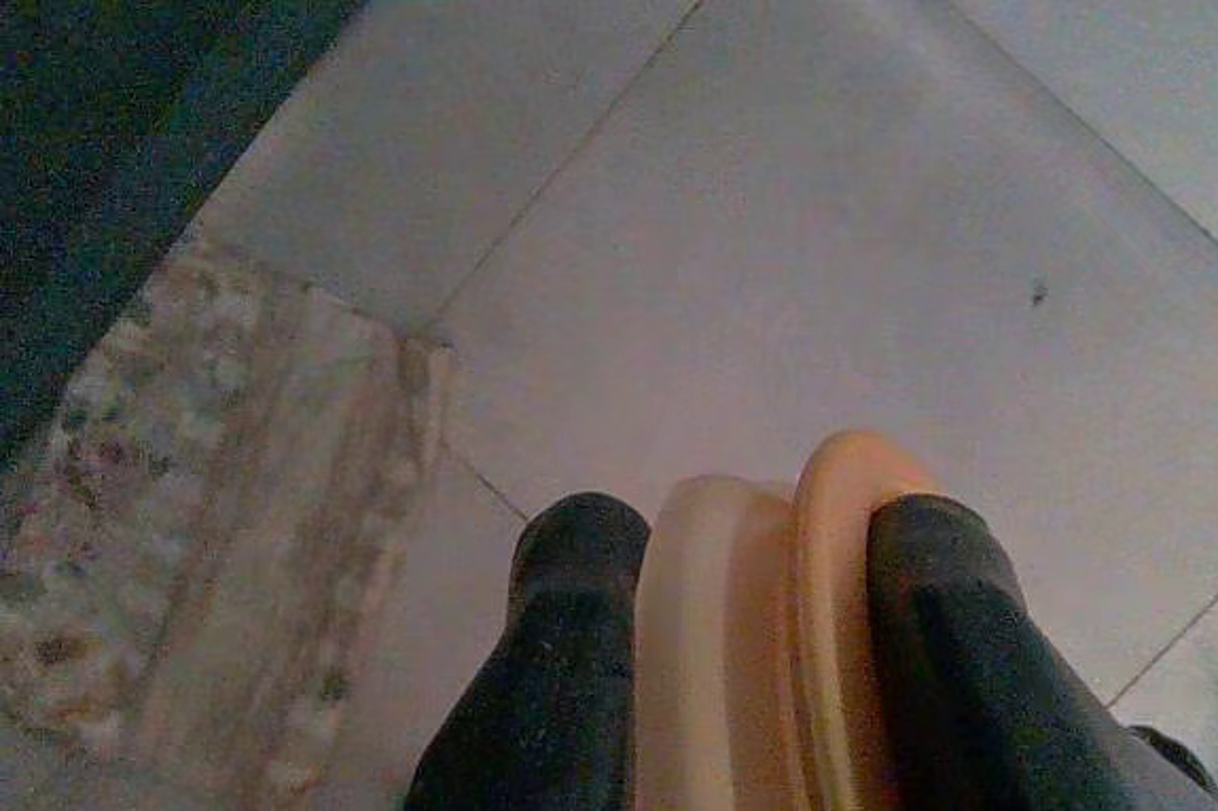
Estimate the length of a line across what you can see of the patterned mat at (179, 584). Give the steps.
Physical size ≈ 38.6 cm
Edge pixels: (116, 757), (291, 280)
Size in pixels = √((291 - 116)² + (757 - 280)²) = 508 px
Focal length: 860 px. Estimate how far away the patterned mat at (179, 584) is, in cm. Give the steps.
Depth = focal length × physical size / size in pixels = 860 × 38.6 / 508 = 65.3 cm
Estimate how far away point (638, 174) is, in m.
0.624
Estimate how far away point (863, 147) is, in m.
0.609
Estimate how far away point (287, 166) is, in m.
0.630
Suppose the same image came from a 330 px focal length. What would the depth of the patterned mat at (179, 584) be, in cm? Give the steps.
Depth = focal length × physical size / size in pixels = 330 × 38.6 / 508 = 25.1 cm
